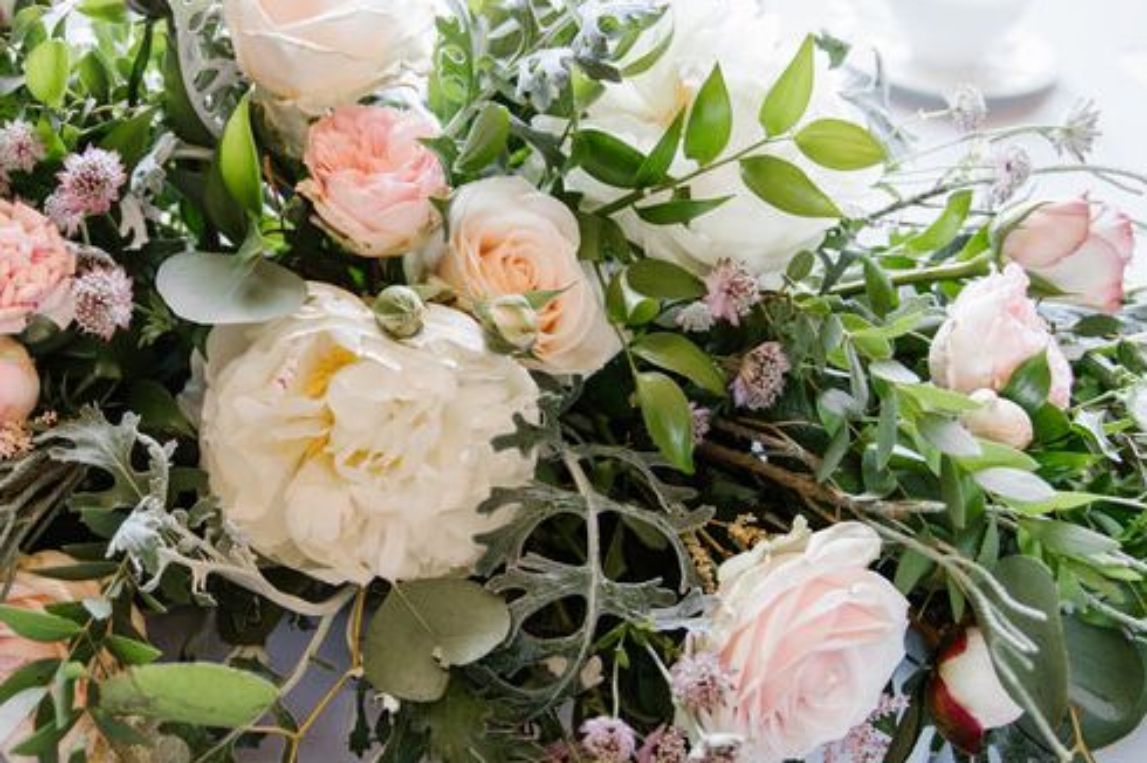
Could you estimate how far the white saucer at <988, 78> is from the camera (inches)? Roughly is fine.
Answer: 81 inches from the camera.
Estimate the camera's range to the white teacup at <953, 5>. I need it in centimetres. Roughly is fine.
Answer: 204 centimetres.
